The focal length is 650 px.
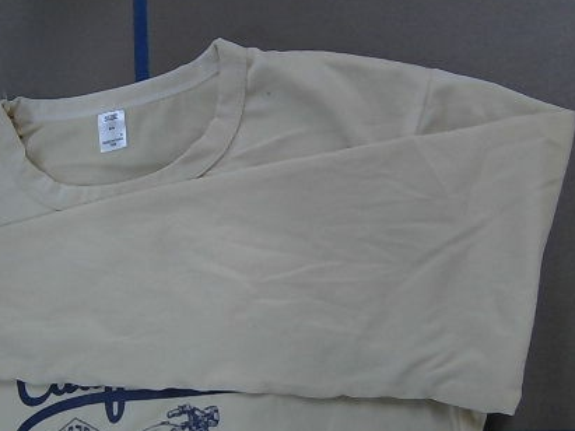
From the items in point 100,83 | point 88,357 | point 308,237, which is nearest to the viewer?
point 308,237

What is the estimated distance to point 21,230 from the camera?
0.430 meters

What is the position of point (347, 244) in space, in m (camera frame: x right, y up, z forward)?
(0.034, -0.016, 0.365)

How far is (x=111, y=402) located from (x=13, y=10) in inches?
11.38

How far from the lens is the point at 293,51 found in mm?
396

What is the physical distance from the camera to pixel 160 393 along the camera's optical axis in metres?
0.382

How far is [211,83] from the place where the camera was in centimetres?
41.1

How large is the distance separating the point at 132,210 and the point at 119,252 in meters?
0.028

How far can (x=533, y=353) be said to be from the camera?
1.096 ft

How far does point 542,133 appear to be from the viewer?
340 millimetres

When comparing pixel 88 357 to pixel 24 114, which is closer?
pixel 88 357

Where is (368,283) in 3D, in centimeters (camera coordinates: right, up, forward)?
(4.4, -3.7, 35.8)

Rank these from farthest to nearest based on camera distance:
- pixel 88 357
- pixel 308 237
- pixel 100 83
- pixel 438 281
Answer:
1. pixel 100 83
2. pixel 88 357
3. pixel 308 237
4. pixel 438 281

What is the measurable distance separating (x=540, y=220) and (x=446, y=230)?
0.045 metres

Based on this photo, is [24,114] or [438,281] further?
[24,114]

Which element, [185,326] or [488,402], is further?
[185,326]

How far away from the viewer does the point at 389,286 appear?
35.4 cm

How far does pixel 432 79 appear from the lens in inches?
14.43

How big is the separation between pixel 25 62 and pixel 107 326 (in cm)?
20.1

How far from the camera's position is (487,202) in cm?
34.4

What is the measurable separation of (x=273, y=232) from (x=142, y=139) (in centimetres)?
11.1

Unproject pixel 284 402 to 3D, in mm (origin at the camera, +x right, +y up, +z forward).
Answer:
(-2, -105, 360)
